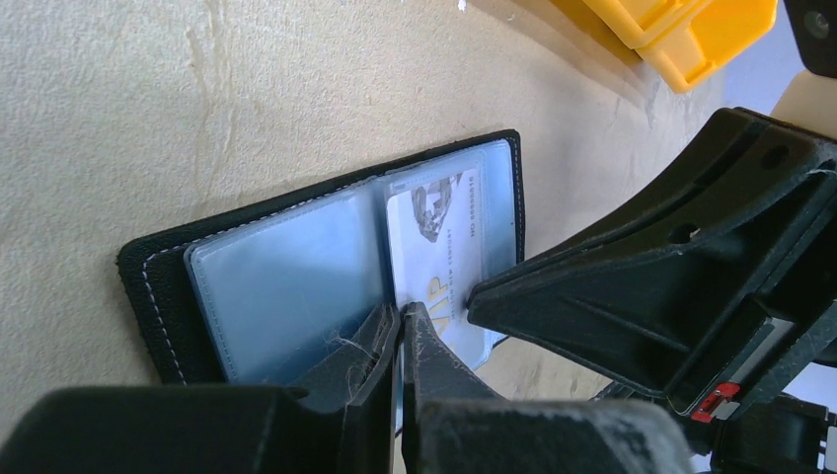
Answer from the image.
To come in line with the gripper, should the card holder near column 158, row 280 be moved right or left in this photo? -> right
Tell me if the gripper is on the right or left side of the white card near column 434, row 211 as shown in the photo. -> left
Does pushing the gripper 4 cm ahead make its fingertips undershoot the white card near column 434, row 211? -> nope
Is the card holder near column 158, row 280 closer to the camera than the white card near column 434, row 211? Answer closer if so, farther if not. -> closer
